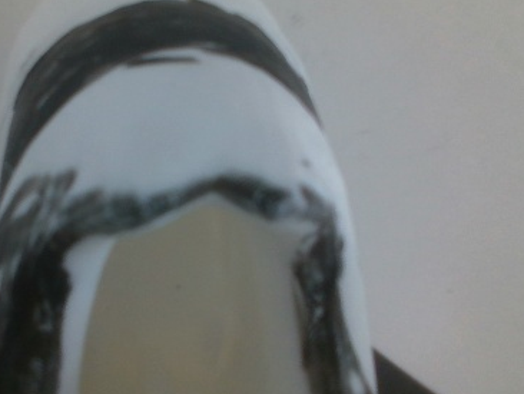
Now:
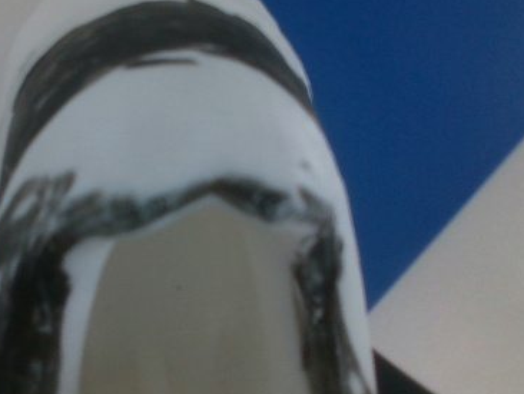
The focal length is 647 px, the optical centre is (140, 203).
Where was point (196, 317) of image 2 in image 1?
moved
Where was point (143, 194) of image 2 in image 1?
moved
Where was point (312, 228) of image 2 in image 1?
moved
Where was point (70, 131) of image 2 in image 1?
moved
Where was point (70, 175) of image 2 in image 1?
moved
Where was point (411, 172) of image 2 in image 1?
out of view
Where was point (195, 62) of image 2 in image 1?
moved
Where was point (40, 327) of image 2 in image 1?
on the gripper
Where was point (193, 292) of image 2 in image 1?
moved
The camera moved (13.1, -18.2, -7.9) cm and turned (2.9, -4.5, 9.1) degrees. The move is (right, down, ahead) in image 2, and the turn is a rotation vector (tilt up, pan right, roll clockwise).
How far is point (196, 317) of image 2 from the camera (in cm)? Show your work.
Same point in image 1: it moved, so can't triangulate
Depth ≈ 9.8 cm
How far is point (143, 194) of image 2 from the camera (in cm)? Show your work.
Same point in image 1: it moved, so can't triangulate
Depth ≈ 8.0 cm
